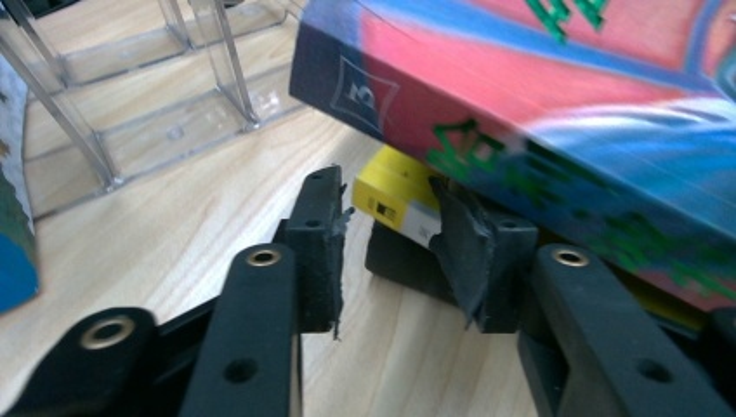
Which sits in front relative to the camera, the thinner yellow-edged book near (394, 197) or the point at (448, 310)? The thinner yellow-edged book near (394, 197) is closer.
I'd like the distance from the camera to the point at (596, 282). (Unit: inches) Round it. Looks like 3 inches.
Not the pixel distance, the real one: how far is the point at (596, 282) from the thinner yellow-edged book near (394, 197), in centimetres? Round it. 7 centimetres or so.
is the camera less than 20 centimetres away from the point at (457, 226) yes
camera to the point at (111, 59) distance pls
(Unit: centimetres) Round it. It's 26 centimetres away.
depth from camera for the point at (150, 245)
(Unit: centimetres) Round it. Roughly 17 centimetres from the viewpoint.
